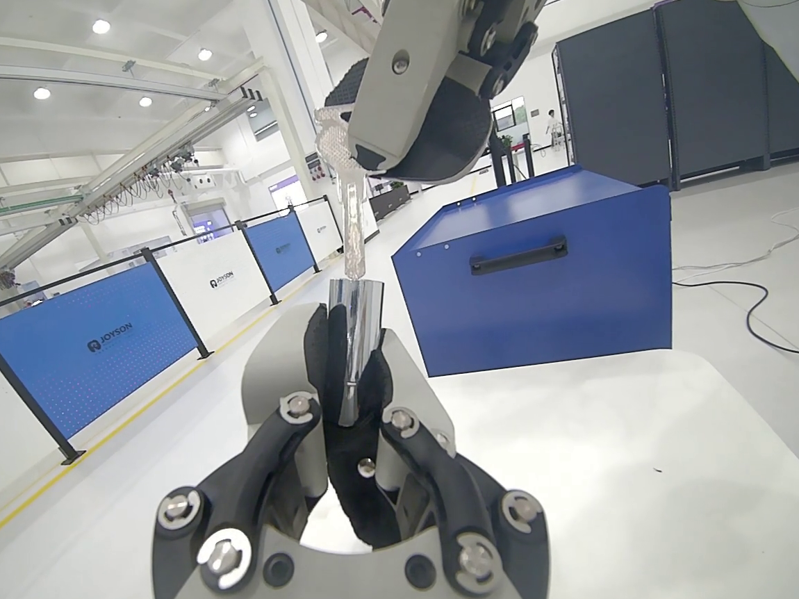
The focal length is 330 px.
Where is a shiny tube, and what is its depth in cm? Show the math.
Pixel: (360, 299)
Edge pixels: (348, 425), (357, 279)
Span in the image = √((357 - 348)² + (425 - 279)²) = 146 px
Physical span ≈ 4.8 cm
Distance from the camera = focal length · physical span / span in the image = 330 · 4.8 / 146 = 10.8 cm
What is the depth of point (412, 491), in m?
0.081
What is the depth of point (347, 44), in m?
5.789
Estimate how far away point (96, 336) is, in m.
2.574
